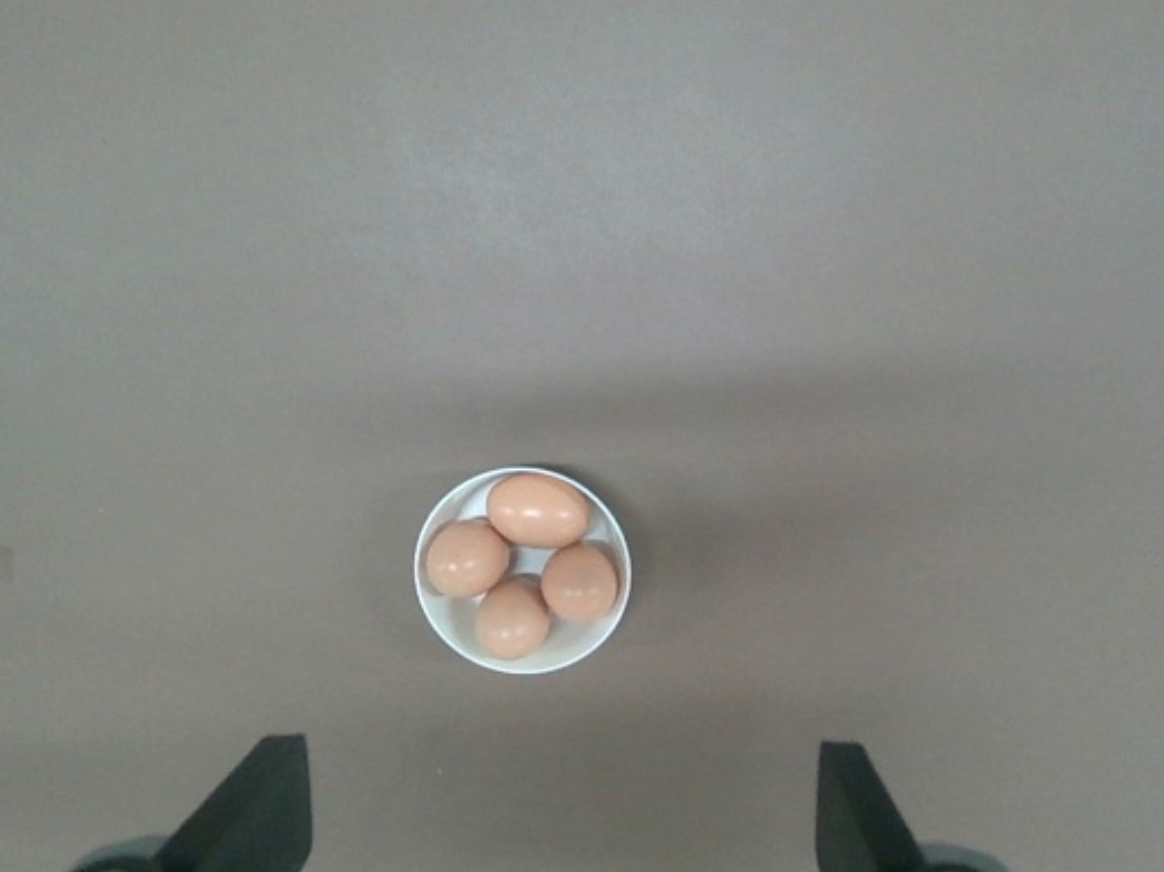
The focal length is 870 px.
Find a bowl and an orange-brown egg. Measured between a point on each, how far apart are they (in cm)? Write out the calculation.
Bowl: pixel (571, 643), depth ≈ 48.5 cm
Orange-brown egg: pixel (576, 583), depth ≈ 47.1 cm
Offset across the image ≈ 3.6 cm
Depth offset = 48.5 - 47.1 = 1.4 cm
Total distance = √(offset across the image² + depth offset²) = √(3.6² + 1.4²) = 3.9 cm
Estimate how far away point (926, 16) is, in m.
0.46
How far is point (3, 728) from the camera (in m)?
0.54
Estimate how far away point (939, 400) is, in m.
0.50
